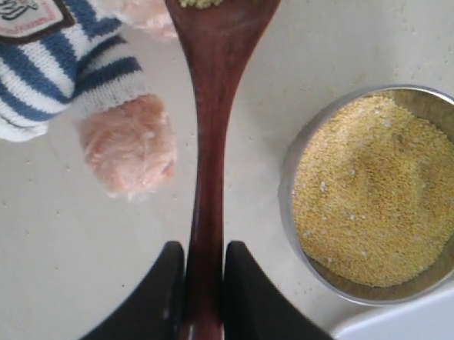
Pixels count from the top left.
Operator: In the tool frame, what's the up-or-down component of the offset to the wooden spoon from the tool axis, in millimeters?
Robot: up: 69 mm
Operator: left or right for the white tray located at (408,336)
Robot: right
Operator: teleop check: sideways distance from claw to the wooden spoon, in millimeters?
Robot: right: 5 mm
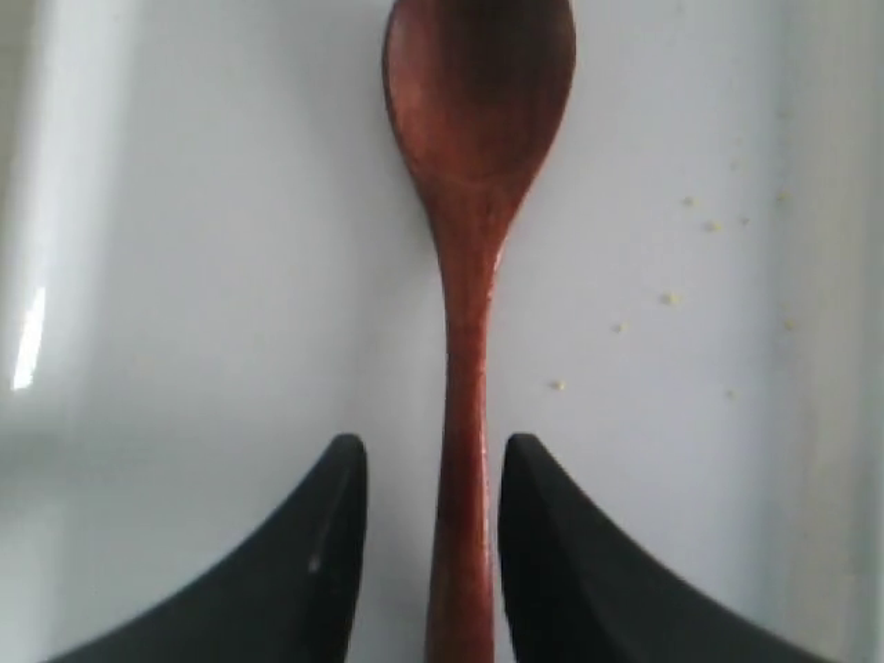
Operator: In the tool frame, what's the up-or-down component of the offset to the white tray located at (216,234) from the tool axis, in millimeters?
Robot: up: 30 mm
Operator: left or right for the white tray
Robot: left
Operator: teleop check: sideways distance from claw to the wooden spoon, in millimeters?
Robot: right: 9 mm
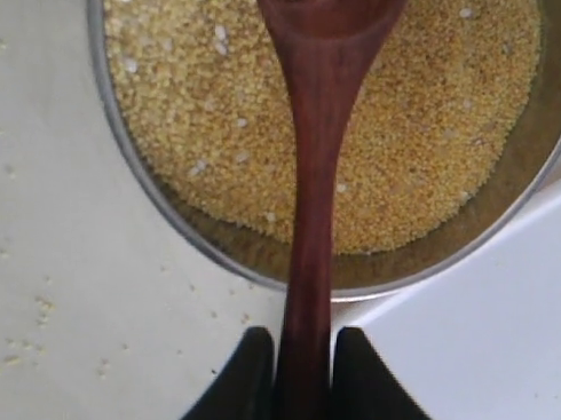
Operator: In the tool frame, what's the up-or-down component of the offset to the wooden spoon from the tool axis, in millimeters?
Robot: up: 66 mm
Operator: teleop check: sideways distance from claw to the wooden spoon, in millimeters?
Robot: right: 5 mm
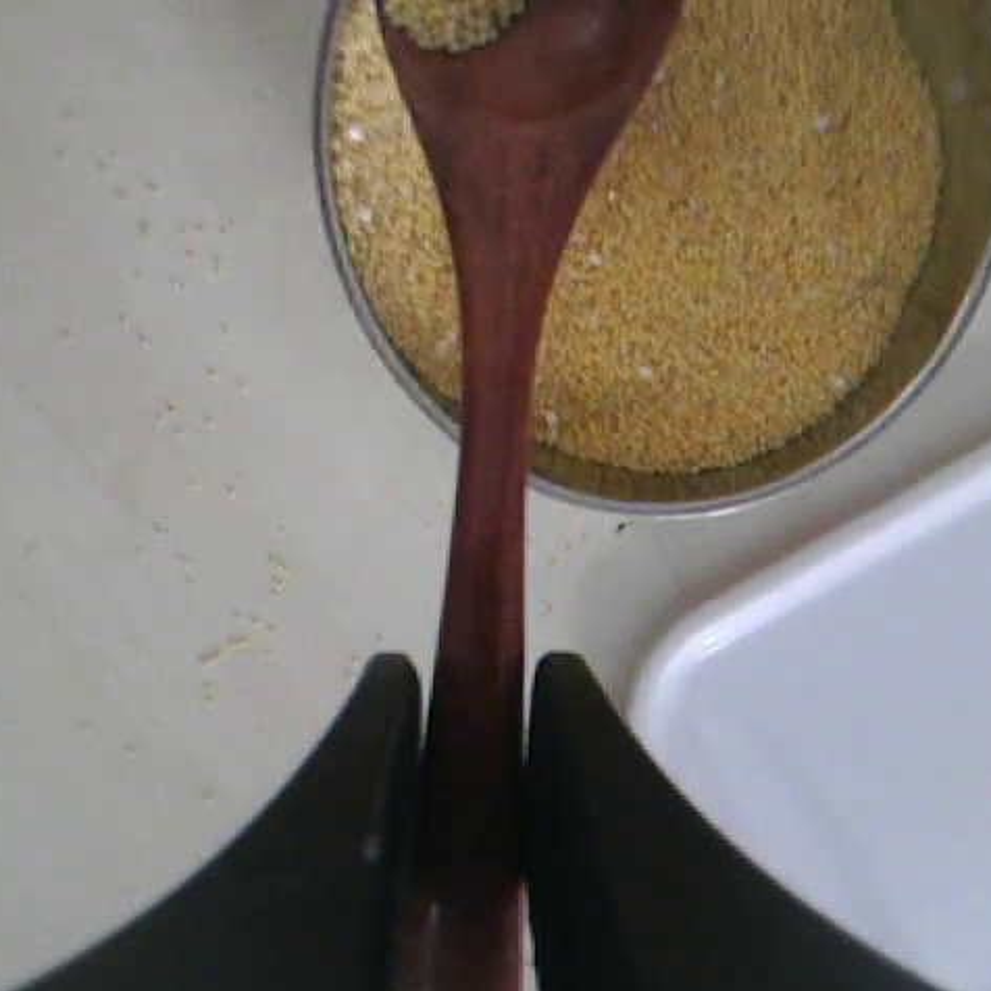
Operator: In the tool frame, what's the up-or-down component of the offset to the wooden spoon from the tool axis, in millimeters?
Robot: up: 67 mm
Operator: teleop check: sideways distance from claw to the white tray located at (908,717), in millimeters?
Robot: right: 128 mm
